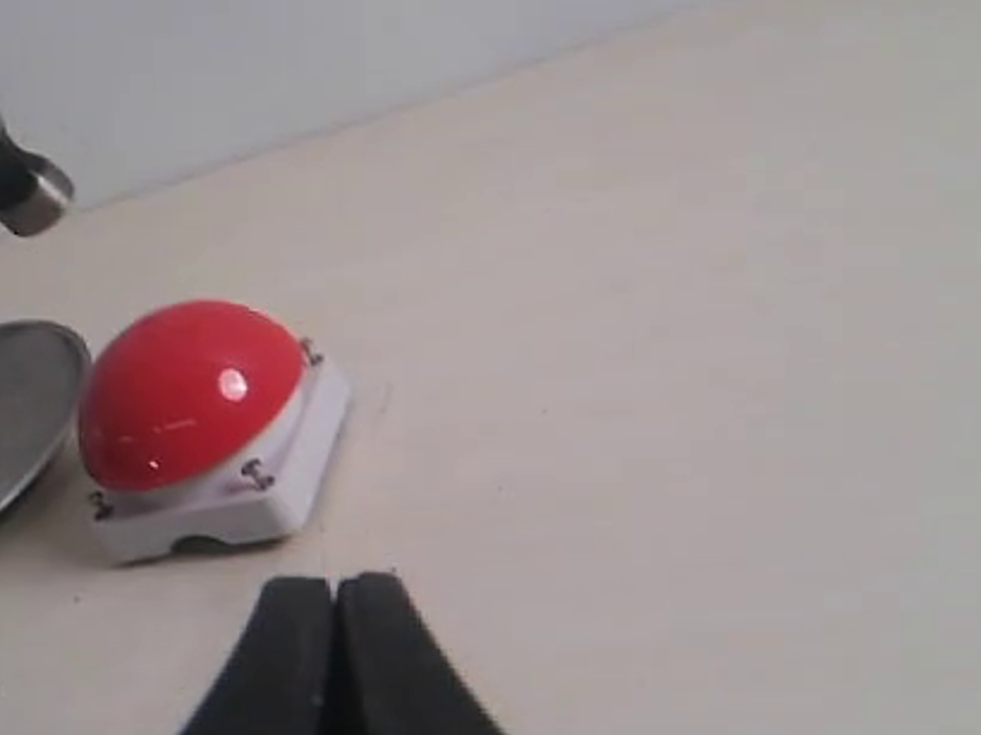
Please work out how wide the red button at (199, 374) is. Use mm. 89mm.
